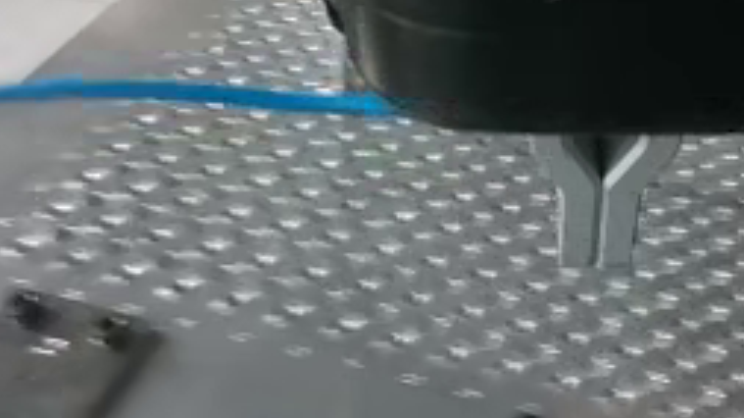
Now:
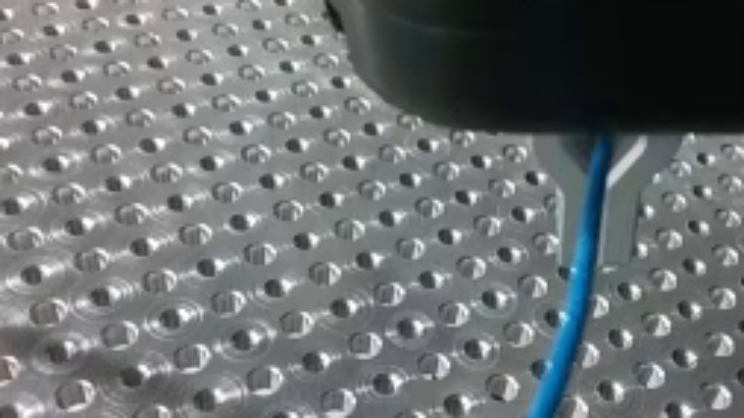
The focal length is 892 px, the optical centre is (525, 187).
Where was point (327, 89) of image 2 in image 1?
hidden
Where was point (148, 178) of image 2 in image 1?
hidden
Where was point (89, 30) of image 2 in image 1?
hidden
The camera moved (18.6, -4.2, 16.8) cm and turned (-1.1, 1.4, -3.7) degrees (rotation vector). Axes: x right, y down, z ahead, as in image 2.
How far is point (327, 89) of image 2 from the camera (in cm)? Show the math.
Same point in image 1: hidden, so can't triangulate
Depth ~ 33.1 cm
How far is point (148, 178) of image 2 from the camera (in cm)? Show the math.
Same point in image 1: hidden, so can't triangulate
Depth ~ 28.1 cm
